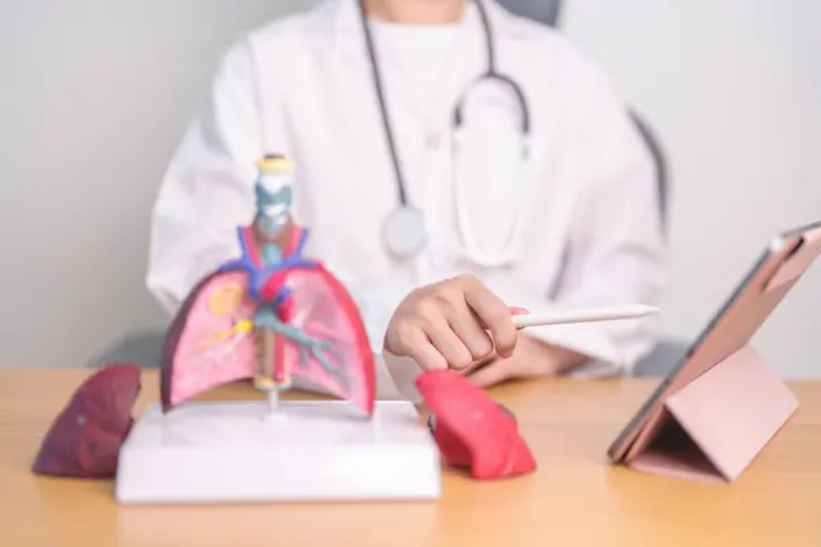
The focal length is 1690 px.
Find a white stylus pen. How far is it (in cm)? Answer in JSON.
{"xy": [583, 315], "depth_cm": 115.1}
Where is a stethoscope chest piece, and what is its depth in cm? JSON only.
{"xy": [405, 233], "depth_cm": 170.0}
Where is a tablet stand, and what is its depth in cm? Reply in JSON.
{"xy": [717, 421], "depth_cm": 116.0}
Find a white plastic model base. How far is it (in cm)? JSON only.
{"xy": [278, 453], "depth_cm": 106.8}
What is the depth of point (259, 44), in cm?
172.7
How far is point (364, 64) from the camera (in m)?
1.741
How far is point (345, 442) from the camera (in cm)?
108.2
